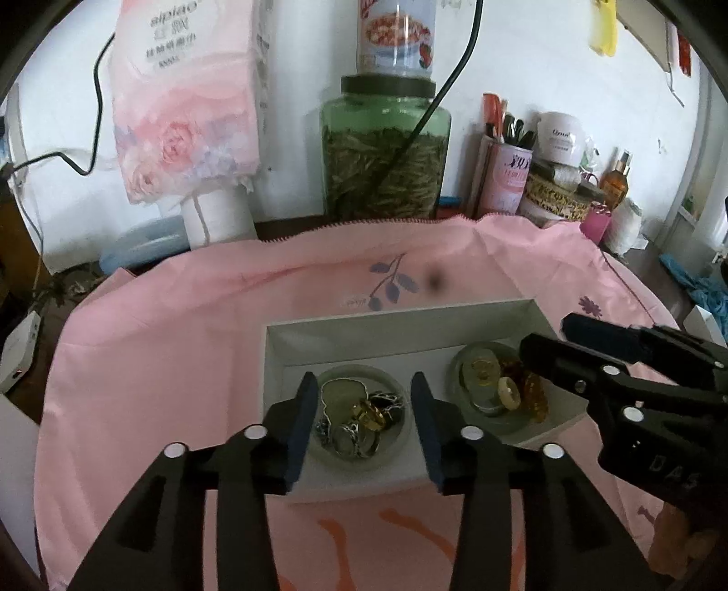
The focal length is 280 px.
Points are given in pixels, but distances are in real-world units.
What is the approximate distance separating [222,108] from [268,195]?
16.0cm

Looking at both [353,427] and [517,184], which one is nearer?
[353,427]

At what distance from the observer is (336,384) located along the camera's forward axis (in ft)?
0.53

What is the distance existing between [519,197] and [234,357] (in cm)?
34.7

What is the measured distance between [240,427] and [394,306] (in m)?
0.15

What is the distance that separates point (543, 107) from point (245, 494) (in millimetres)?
459

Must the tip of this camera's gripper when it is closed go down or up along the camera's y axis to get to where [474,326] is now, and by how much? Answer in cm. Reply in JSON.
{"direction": "up", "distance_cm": 2.3}

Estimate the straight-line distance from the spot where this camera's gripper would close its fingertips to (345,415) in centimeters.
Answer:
3.4

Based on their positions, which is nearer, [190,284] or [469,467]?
[469,467]

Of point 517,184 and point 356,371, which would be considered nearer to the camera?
point 356,371

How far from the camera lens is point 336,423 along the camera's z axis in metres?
0.15

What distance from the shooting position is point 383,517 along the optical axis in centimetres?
12.2

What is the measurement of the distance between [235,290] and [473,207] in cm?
29.1

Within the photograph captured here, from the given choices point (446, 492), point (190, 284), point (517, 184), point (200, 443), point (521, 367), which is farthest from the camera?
point (517, 184)

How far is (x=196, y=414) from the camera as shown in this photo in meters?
0.15

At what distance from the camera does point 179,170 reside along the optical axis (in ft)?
0.52

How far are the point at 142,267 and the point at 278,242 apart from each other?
0.639ft

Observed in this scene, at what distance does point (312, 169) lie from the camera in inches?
11.43

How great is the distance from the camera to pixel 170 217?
283 millimetres

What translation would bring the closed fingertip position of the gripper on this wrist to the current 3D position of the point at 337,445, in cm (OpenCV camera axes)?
(-1.5, 4.1, 1.1)

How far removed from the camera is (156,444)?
0.13 metres

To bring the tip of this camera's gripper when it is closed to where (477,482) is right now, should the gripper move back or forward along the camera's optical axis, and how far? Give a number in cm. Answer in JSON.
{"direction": "back", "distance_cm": 7.5}

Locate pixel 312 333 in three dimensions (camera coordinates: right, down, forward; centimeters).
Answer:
(-3.1, 1.4, 16.2)

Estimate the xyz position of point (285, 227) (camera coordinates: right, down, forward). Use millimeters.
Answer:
(-95, -98, 317)

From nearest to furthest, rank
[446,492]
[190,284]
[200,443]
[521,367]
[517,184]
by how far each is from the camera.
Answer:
[446,492]
[200,443]
[521,367]
[190,284]
[517,184]

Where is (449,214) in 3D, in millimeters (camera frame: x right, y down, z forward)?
(110, -122, 339)

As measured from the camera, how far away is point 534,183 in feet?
0.90
